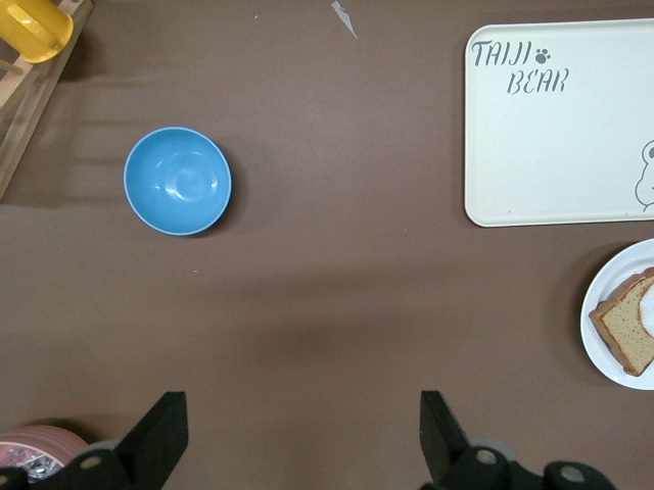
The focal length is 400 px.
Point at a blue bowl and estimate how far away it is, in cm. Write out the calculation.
Position in the image: (178, 179)
Edges: (152, 132), (202, 230)
Size in pixels = √((202 - 152)² + (230 - 132)²) = 110 px
Real size ≈ 13.4 cm
Depth = focal length × real size / size in pixels = 400 × 13.4 / 110 = 48.7 cm
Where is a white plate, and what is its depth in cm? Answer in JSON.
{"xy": [635, 259], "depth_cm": 55.1}
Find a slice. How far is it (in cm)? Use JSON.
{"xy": [616, 319], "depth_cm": 54.1}
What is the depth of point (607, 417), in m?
0.60
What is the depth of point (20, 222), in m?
0.55
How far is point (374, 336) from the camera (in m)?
0.57
